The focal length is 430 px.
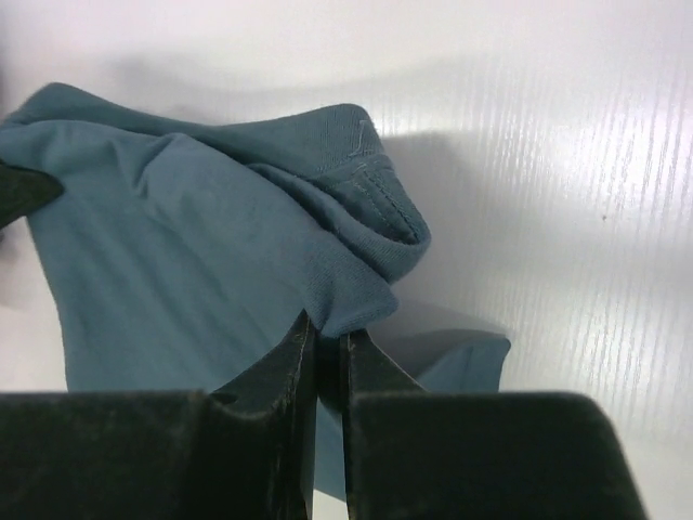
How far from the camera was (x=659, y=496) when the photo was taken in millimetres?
220

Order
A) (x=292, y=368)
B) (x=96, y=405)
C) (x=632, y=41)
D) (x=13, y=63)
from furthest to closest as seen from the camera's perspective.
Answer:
(x=13, y=63) > (x=632, y=41) > (x=292, y=368) > (x=96, y=405)

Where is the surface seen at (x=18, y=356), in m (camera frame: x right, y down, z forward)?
(-0.312, 0.088, 0.382)

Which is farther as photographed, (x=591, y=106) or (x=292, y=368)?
(x=591, y=106)

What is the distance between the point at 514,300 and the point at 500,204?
52 mm

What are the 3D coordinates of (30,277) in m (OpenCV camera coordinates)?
(-0.279, 0.014, 0.354)

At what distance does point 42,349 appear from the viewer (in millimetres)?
368

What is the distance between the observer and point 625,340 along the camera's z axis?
211 millimetres

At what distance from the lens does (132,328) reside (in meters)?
0.230

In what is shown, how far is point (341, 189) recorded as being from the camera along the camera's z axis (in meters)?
0.154

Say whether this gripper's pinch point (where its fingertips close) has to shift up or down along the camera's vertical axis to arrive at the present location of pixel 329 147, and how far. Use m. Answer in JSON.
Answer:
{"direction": "up", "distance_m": 0.063}

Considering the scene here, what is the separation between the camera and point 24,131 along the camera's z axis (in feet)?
0.676

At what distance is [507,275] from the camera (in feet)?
0.731

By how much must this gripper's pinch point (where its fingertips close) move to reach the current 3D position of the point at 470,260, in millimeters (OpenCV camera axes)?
(67, -20, 78)

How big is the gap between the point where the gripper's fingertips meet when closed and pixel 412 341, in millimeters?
110

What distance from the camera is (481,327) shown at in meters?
0.233

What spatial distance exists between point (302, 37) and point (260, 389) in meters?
0.217

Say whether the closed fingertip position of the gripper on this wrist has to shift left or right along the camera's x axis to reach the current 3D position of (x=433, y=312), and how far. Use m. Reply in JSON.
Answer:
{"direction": "right", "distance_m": 0.050}

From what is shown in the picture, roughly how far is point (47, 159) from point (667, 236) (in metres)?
0.304

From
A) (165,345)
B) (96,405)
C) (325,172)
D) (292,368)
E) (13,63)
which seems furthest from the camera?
(13,63)

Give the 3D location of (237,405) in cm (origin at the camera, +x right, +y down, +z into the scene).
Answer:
(-1.9, 2.4, 6.9)

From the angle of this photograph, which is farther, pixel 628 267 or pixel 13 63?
pixel 13 63

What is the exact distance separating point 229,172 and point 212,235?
0.099 feet

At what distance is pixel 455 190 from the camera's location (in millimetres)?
223

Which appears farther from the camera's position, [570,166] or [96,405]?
[570,166]

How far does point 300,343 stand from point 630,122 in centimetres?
18.3
